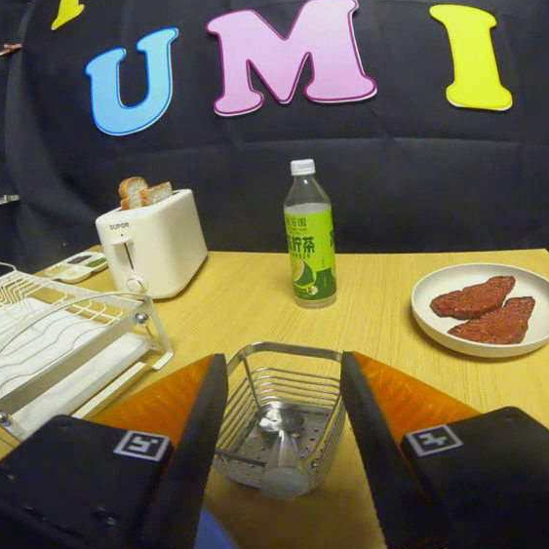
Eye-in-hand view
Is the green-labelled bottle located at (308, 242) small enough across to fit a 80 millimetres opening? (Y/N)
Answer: Y.
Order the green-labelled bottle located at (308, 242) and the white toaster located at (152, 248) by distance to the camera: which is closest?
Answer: The green-labelled bottle.
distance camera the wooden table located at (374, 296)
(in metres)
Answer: 0.427 metres.
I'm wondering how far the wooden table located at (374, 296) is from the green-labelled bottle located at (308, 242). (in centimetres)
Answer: 13.7 centimetres.
